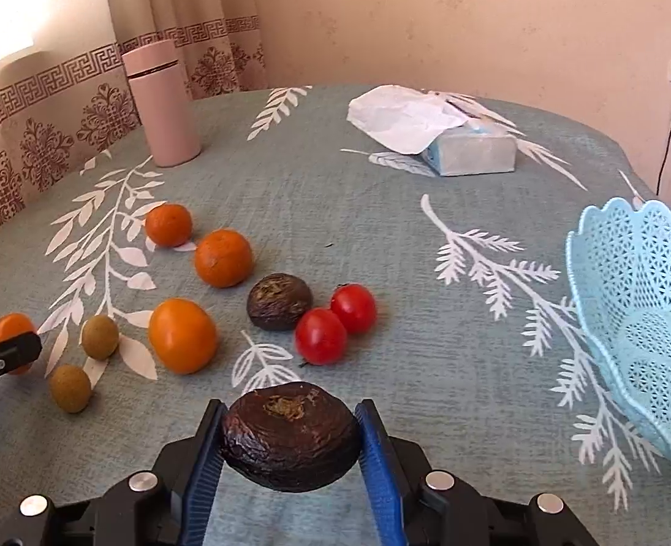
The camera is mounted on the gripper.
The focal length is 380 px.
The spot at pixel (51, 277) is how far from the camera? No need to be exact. 11 in.
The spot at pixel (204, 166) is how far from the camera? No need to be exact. 16 in.
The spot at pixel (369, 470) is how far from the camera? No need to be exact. 4 in.
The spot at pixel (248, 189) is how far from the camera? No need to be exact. 14 in.
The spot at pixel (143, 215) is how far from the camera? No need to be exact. 13 in.
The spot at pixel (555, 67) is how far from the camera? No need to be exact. 38 in.
